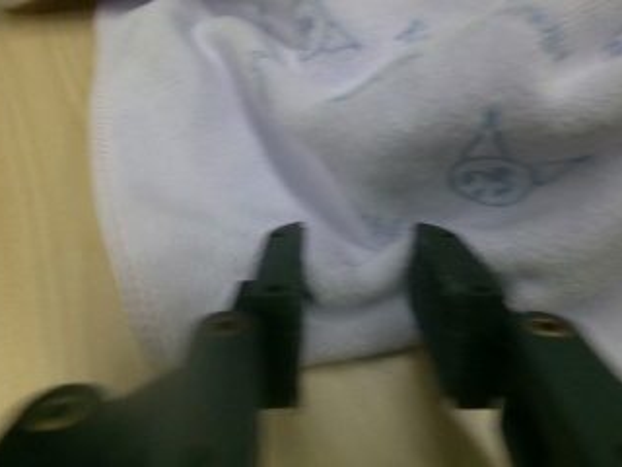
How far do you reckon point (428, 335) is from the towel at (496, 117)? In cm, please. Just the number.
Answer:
5
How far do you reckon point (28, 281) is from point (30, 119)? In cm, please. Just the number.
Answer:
7
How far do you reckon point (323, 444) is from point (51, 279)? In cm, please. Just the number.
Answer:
10
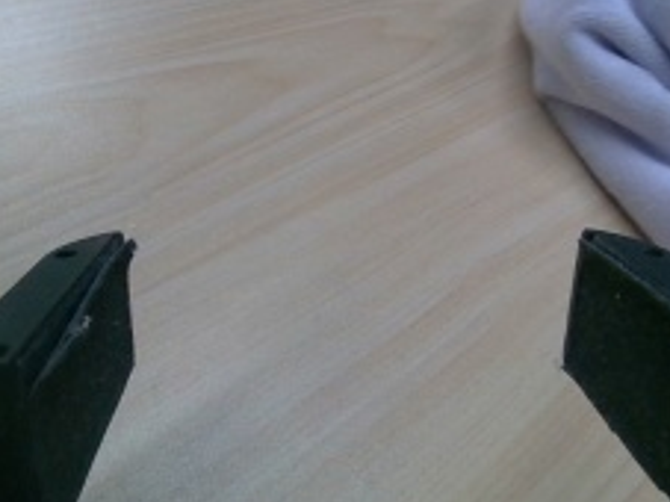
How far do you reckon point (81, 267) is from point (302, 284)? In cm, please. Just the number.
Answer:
10
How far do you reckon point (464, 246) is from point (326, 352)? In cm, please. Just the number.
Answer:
7
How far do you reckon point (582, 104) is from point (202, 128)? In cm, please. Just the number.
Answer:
15
